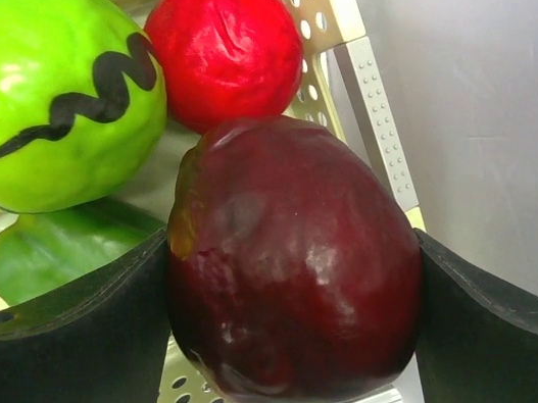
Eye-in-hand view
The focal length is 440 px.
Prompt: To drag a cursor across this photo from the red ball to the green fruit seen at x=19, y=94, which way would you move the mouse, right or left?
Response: Left

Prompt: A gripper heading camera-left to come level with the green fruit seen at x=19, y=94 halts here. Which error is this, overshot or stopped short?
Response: Stopped short

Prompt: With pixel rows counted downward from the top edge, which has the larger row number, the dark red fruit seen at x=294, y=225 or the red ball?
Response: The dark red fruit

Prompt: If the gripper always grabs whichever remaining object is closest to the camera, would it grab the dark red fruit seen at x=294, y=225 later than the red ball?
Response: No

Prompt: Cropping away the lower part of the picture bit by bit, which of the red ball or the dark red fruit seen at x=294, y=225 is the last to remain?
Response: The red ball

